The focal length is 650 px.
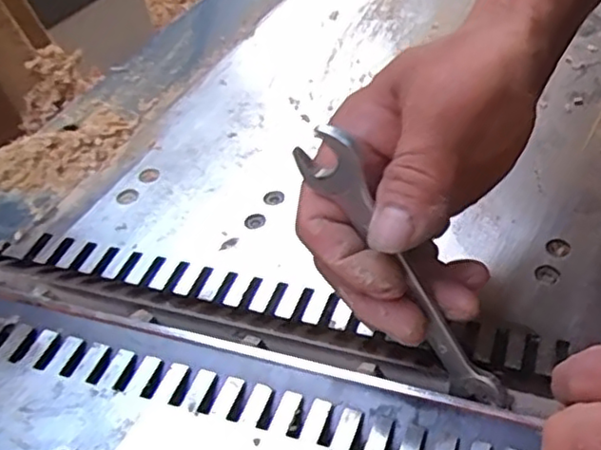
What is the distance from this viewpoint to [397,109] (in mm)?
251

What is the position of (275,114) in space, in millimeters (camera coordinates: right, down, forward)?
(-15, -73, 444)

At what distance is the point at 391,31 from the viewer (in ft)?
1.626

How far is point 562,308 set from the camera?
30.1 cm

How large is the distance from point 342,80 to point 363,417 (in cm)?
26.3

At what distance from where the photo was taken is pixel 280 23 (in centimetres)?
52.8

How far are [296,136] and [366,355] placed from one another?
170mm

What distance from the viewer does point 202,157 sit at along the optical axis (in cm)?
41.9

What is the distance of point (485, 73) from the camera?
0.238 metres

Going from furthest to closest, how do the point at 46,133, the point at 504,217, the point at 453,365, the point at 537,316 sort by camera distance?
the point at 46,133 → the point at 504,217 → the point at 537,316 → the point at 453,365

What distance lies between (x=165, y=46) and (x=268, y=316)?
0.910 ft

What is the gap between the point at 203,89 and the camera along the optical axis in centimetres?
47.4

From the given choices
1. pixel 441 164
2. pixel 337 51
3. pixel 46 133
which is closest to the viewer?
pixel 441 164

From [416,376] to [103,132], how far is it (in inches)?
10.21

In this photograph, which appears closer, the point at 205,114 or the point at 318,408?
the point at 318,408

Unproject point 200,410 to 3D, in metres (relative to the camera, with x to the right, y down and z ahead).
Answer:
(-0.043, 0.082, 0.292)

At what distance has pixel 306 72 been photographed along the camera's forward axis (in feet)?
1.540

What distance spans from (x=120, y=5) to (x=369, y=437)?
1.796 meters

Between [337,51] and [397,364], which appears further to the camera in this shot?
[337,51]

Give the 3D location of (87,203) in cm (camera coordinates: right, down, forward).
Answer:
(-12.2, -1.2, 40.3)

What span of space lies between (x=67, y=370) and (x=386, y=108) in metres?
0.190

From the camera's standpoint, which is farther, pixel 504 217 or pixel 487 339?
pixel 504 217

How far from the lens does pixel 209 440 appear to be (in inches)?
11.03
